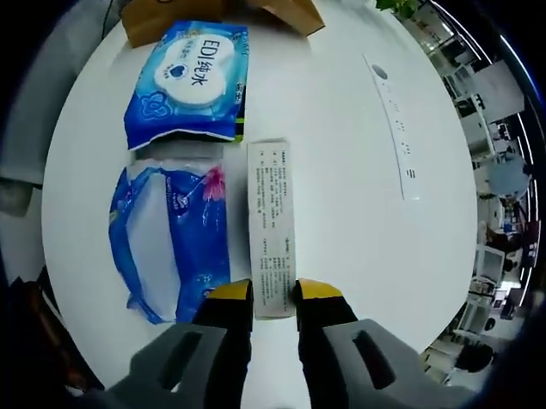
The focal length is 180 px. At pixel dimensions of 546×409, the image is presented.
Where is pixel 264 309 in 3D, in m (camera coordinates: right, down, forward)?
(-0.005, 0.065, 0.099)

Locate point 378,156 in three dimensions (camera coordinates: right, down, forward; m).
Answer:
(0.143, -0.064, 0.210)

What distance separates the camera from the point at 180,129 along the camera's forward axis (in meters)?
0.12

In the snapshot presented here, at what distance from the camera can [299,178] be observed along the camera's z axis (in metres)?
0.18

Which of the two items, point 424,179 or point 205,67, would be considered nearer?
point 205,67

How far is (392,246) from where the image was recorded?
0.676ft

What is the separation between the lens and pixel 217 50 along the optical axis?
13.0 cm

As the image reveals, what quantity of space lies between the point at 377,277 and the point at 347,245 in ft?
0.24

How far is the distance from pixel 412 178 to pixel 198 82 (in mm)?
314

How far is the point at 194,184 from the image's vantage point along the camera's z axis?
117mm

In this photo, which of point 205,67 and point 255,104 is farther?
point 255,104

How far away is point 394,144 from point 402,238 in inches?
5.57

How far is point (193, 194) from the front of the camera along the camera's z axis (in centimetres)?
11.5

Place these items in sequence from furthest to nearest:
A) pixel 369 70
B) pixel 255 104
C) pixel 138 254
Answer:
pixel 369 70 → pixel 255 104 → pixel 138 254

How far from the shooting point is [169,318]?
93 millimetres

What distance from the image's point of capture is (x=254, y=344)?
0.16 metres

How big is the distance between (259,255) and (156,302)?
8.1 centimetres

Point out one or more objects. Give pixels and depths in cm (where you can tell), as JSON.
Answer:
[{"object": "narrow white paper box", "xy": [273, 231], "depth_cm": 10.5}, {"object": "blue tissue pack", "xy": [188, 80], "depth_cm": 12.0}, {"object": "clear blue plastic pack", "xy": [166, 243]}]
